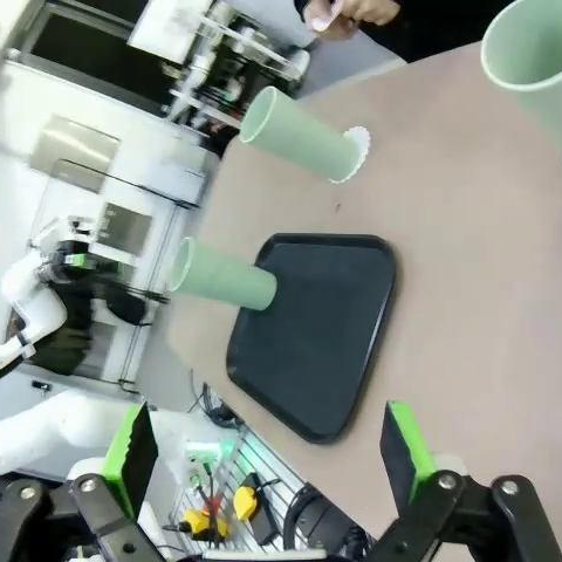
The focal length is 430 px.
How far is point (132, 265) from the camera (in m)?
4.289
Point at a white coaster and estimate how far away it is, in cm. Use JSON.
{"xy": [357, 134], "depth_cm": 60.9}
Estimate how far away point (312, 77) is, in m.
2.831
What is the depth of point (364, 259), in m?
0.518
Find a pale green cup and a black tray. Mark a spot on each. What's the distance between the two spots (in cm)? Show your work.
Pale green cup: at (206, 274), depth ≈ 61.5 cm
Black tray: at (300, 354), depth ≈ 58.1 cm
Offset in the image plane ≈ 17.3 cm
Depth offset = 61.5 − 58.1 = 3.4 cm
Distance = √(offset in the image plane² + depth offset²) = √(17.3² + 3.4²) = 17.6 cm
